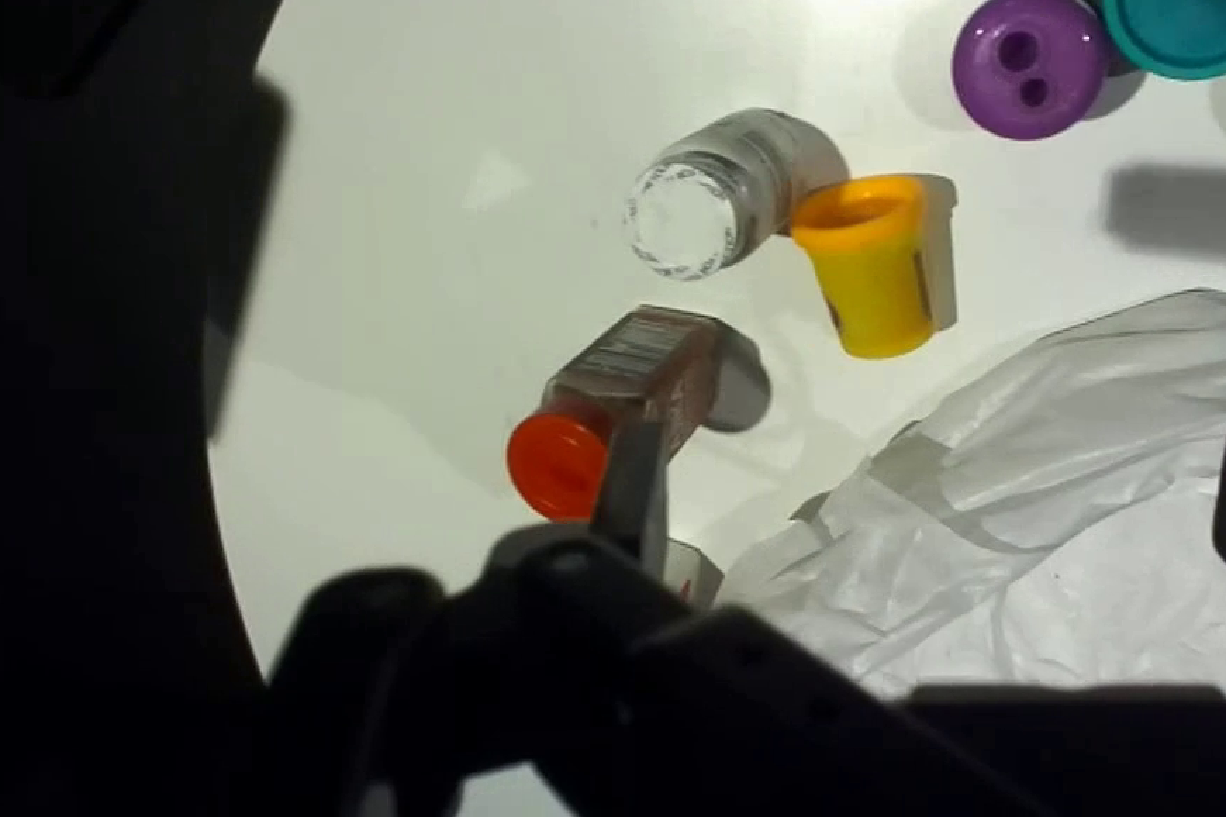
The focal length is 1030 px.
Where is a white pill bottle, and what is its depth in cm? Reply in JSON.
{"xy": [731, 188], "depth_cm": 31.9}
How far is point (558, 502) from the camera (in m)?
0.366
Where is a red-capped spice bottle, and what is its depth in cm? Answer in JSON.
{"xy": [635, 375], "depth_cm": 37.2}
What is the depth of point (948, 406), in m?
0.415
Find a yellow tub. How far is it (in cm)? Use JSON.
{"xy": [877, 273], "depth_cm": 35.8}
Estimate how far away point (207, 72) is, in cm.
47.8
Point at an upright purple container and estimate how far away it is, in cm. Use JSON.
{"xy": [1033, 62], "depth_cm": 31.0}
